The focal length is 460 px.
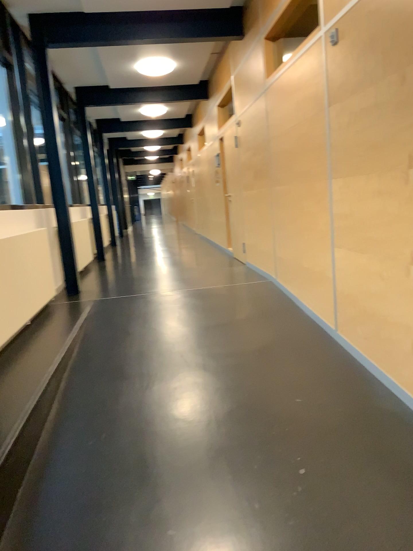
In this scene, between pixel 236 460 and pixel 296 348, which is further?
pixel 296 348

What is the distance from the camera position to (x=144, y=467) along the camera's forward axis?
2.21 metres

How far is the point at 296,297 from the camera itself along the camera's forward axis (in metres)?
4.27

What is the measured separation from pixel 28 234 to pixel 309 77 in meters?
2.61

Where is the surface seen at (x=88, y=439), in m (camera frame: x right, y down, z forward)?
(-0.63, 0.91, 2.46)

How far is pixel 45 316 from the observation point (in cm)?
427

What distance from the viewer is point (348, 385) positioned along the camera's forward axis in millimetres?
2844

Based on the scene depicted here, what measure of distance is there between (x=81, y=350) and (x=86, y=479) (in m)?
1.61

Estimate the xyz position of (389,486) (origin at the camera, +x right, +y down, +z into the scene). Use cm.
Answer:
(79, 93, 197)

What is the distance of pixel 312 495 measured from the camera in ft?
6.36

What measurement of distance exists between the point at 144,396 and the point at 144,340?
3.13 feet

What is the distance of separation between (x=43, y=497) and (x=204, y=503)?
737 millimetres

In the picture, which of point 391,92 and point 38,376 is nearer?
point 391,92

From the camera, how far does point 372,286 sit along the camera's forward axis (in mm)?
2844

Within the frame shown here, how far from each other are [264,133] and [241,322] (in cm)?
207

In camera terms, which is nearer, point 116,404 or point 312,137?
point 116,404

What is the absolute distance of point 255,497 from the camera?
196 cm

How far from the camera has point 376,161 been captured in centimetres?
263

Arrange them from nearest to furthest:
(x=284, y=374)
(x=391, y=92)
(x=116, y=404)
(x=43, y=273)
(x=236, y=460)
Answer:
(x=236, y=460)
(x=391, y=92)
(x=116, y=404)
(x=284, y=374)
(x=43, y=273)

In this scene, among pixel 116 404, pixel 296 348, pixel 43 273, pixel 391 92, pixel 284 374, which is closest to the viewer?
pixel 391 92

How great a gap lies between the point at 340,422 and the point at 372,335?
68cm

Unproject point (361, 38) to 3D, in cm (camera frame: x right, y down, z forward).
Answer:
(91, -134, 265)

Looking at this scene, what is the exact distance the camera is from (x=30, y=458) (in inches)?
89.8
